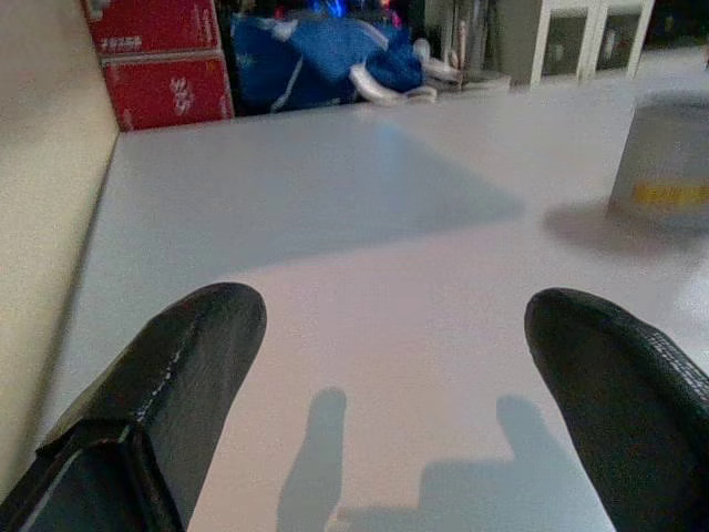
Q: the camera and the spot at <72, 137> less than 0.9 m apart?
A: yes
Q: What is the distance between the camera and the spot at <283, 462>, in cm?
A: 17.7 cm
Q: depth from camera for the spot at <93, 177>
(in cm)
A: 43.5 cm
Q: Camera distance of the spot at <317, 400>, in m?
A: 0.203 m
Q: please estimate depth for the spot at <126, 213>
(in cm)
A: 39.4 cm
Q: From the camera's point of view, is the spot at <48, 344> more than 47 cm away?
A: no
